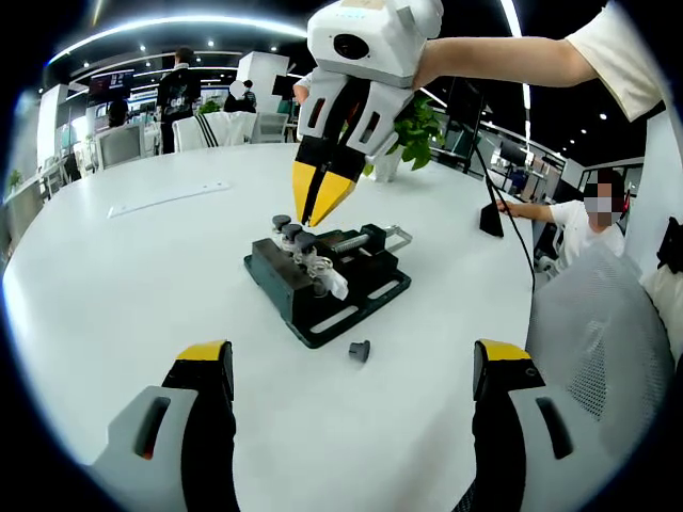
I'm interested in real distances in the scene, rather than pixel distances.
* **pixel (x=171, y=256) distance from pixel (x=475, y=261):** 482 millimetres.
* **est. distance pixel (x=250, y=386) to pixel (x=276, y=393):** 21 millimetres.
* **pixel (x=250, y=386) camera range:** 133 millimetres.
* **farther from lens, pixel (x=222, y=301) or pixel (x=421, y=283):** Pixel (x=421, y=283).
* **pixel (x=171, y=256) rearward offset from pixel (x=276, y=393):** 93 millimetres.
* **straight-line distance pixel (x=372, y=369) to pixel (x=421, y=283):** 149 millimetres.
* **closer to camera (pixel (x=372, y=369) vs pixel (x=475, y=261)):** Pixel (x=372, y=369).
